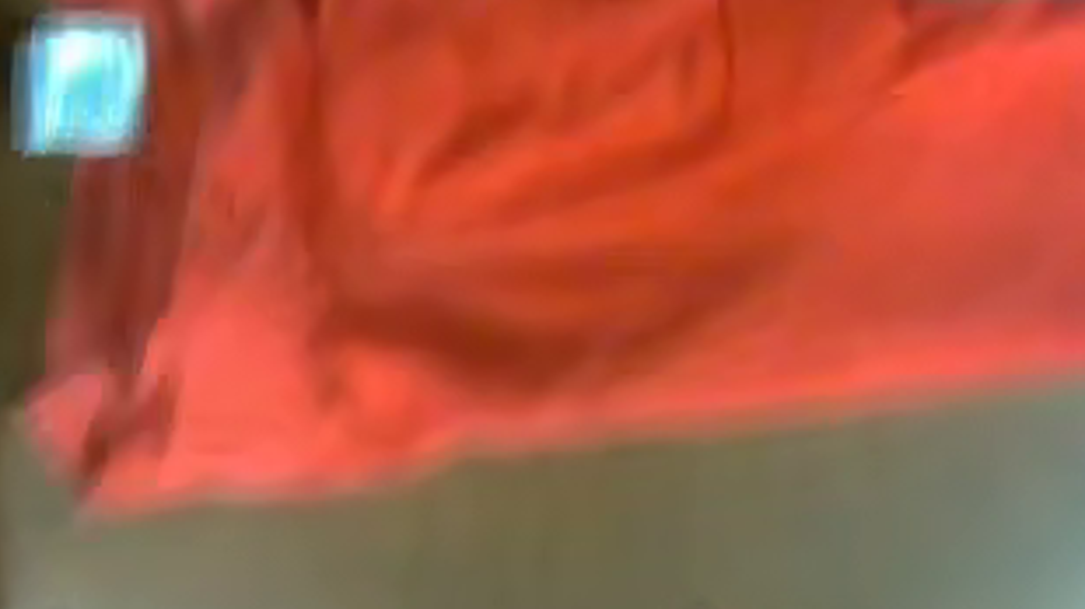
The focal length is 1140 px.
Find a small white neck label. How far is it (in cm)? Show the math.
Location: (78, 89)
Opposite edges: (80, 12), (80, 155)
Span in pixels = 155 - 12 = 143 px
Physical span ≈ 4.4 cm
Distance = focal length · physical span / span in pixels = 1140 · 4.4 / 143 = 35.1 cm
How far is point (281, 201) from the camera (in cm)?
34.2
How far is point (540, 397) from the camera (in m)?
0.34
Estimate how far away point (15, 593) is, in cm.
37.6
